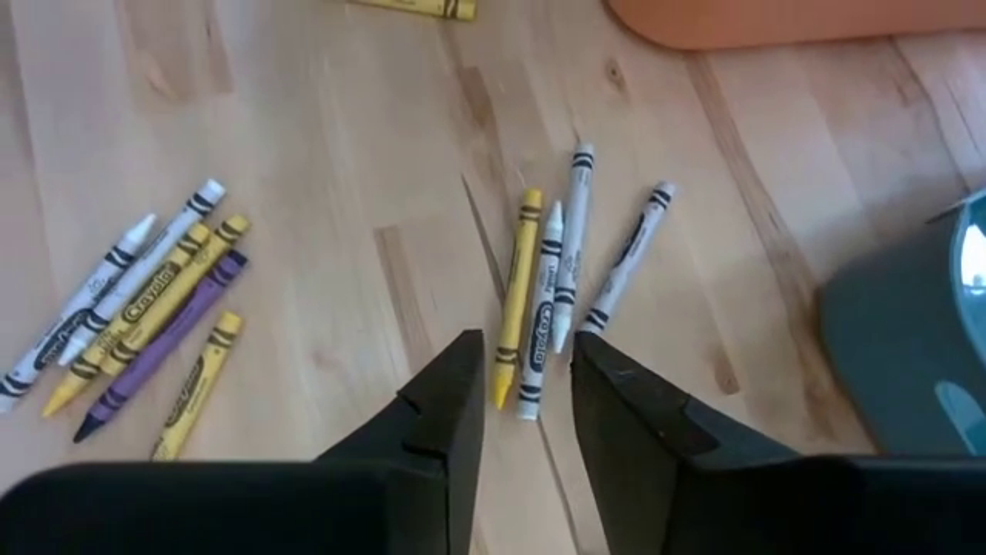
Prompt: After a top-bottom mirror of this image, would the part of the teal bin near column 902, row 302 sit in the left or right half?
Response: Right

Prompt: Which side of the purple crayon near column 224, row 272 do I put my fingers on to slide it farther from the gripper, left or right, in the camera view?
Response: Right

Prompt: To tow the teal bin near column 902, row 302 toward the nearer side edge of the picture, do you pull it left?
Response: No

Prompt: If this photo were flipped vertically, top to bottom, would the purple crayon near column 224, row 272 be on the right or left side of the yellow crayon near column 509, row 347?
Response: Left

